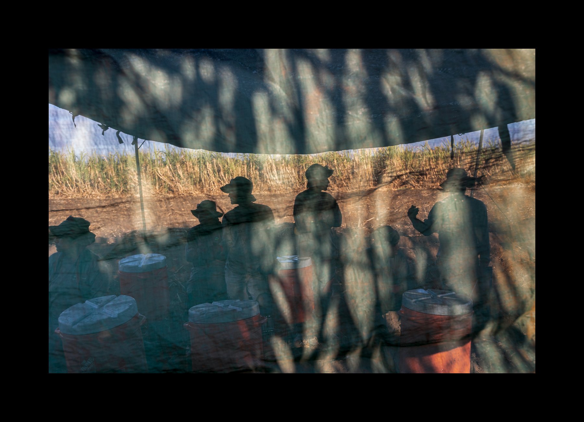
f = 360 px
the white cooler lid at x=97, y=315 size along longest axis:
0.45 m
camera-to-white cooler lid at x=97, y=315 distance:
2.03 m
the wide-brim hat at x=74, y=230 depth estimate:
2.06 m
